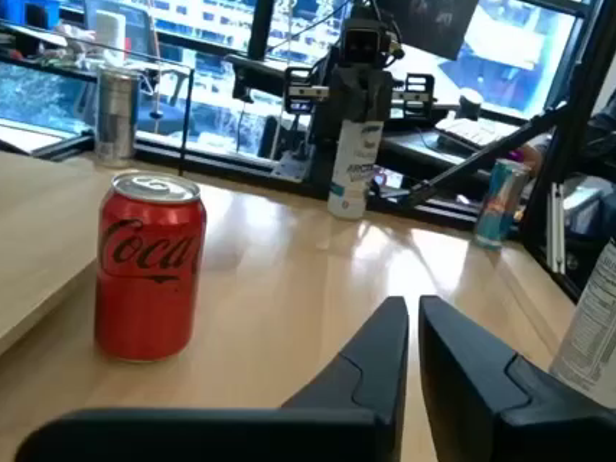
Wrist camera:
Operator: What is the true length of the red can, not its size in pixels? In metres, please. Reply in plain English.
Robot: close to 0.126 meters
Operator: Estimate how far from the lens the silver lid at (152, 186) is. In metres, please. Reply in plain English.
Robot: 0.297 meters, roughly.
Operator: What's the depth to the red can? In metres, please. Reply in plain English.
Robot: About 0.281 meters.
